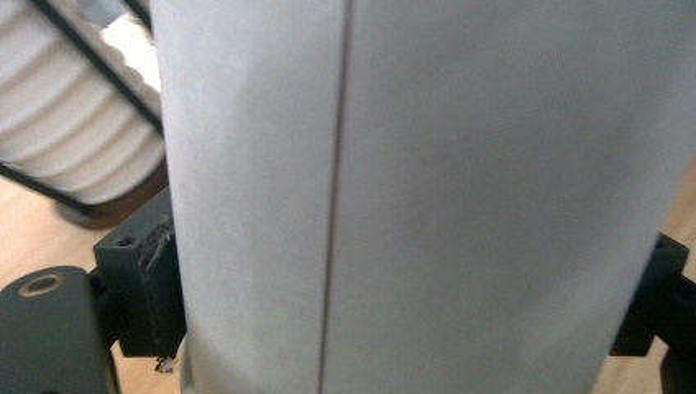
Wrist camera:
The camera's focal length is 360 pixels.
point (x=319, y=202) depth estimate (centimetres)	4.8
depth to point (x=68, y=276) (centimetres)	6.6
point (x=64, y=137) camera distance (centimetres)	17.5
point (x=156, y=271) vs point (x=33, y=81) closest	point (x=156, y=271)
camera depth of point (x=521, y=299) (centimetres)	5.4
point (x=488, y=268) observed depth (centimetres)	5.1
